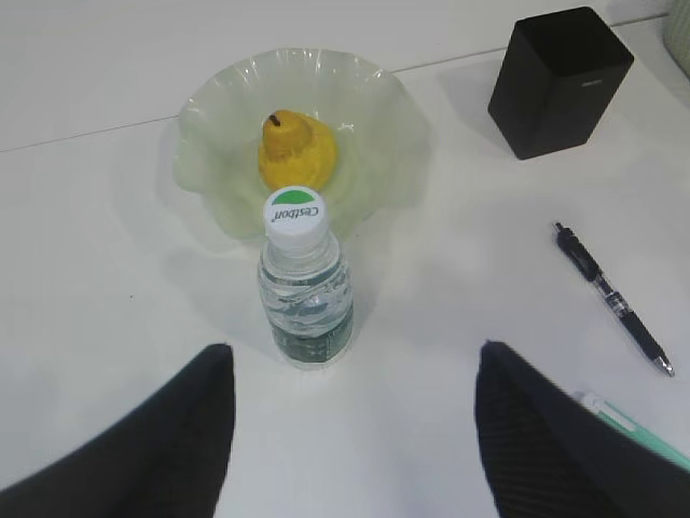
How long is a straight line from the fingertips to the bottle cap?
(1) 15 centimeters
(2) 28 centimeters
(1) 15 centimeters
How far do I need to slide sideways to line up with the lumpy yellow pear?
(1) right by 4 centimeters
(2) left by 4 centimeters
(2) left by 4 centimeters
Along the gripper's pointing direction, how far is the fingertip plane from the lumpy yellow pear?
(1) 16 centimeters
(2) 33 centimeters
(2) 33 centimeters
